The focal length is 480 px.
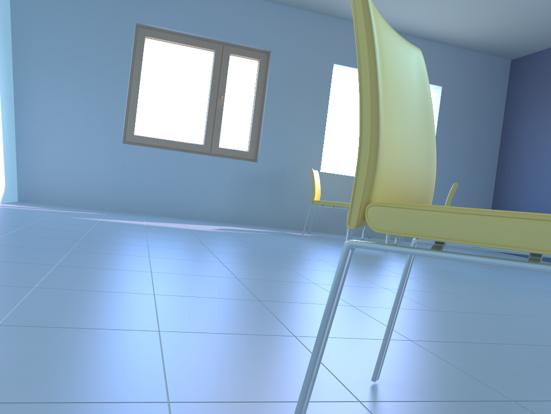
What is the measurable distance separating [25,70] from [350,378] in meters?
4.83

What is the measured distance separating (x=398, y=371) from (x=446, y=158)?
5.41 metres

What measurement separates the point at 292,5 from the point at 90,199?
305cm

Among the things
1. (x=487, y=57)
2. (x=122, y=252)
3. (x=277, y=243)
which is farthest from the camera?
(x=487, y=57)

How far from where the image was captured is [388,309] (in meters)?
1.75

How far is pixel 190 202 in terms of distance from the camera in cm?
520

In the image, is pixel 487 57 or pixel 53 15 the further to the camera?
pixel 487 57

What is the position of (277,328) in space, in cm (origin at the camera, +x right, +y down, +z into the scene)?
(1, 34, 132)

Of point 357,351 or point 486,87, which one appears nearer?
point 357,351

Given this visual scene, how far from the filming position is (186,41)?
203 inches

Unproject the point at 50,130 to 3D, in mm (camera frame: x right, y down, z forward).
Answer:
(-2257, -769, 4783)

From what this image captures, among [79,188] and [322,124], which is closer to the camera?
[79,188]

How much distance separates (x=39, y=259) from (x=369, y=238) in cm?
429

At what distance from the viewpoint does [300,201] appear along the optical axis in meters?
5.55

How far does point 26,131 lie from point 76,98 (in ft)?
1.88

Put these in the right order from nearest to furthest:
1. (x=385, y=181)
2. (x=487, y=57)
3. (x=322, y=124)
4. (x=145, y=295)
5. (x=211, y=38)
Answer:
1. (x=385, y=181)
2. (x=145, y=295)
3. (x=211, y=38)
4. (x=322, y=124)
5. (x=487, y=57)

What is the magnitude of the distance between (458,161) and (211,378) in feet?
19.1

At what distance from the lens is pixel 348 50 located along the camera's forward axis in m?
5.61

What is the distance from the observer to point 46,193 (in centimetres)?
481

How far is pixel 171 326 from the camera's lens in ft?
3.99

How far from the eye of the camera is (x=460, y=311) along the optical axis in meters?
1.89

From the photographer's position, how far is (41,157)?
4.77 m

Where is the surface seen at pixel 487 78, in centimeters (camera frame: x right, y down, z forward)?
(274, -165, 616)
